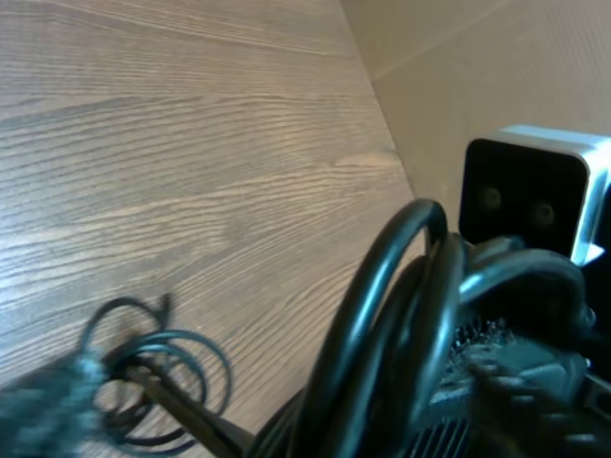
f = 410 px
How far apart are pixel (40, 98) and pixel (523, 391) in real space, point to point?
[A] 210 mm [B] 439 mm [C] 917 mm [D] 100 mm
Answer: B
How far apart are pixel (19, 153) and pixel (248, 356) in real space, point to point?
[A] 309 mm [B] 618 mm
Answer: A
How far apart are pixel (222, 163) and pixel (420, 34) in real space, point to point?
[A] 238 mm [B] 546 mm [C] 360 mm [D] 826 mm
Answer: B
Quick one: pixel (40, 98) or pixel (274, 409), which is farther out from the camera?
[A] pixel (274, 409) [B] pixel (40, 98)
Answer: A
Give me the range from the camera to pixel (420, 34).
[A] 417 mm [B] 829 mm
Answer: B
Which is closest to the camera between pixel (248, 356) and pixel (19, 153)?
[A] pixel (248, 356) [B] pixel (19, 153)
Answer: B
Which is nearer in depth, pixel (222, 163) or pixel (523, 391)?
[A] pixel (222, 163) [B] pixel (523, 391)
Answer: B
